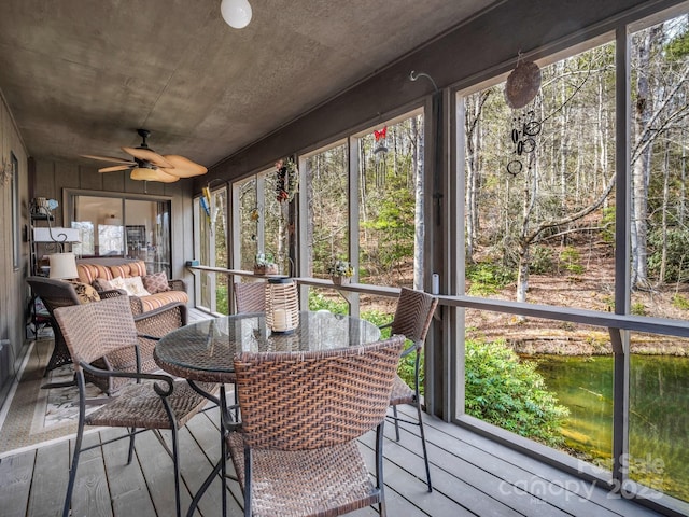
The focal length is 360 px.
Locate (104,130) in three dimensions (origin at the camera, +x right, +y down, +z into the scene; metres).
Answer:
(-3.06, -1.63, 4.57)

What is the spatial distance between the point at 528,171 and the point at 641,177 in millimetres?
1856

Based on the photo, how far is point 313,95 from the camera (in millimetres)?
3510

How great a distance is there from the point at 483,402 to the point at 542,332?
4.11 ft

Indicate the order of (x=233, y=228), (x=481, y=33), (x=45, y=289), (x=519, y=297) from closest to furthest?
(x=481, y=33) → (x=45, y=289) → (x=519, y=297) → (x=233, y=228)

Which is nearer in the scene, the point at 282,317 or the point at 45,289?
the point at 282,317

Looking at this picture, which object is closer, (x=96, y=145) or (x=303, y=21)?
(x=303, y=21)

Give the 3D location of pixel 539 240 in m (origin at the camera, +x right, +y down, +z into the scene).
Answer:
(2.36, -0.21, 4.33)

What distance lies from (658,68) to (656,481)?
247 centimetres

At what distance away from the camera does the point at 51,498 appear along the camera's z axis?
1.75m

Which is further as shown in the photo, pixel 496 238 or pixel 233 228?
pixel 233 228

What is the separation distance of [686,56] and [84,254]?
316 inches

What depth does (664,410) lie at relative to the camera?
1.74 m

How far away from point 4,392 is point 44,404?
45 centimetres

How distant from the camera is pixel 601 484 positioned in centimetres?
181

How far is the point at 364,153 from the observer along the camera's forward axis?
23.0 ft

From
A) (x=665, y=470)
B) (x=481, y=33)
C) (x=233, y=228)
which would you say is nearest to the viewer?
(x=665, y=470)

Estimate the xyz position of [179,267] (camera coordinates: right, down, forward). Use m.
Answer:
(-3.32, 0.18, 7.20)

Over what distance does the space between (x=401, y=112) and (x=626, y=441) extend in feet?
8.19

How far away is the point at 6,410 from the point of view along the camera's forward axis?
8.92 ft

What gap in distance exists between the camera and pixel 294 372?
934 millimetres

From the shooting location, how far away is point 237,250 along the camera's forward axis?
5.74m

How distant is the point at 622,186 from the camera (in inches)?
69.2
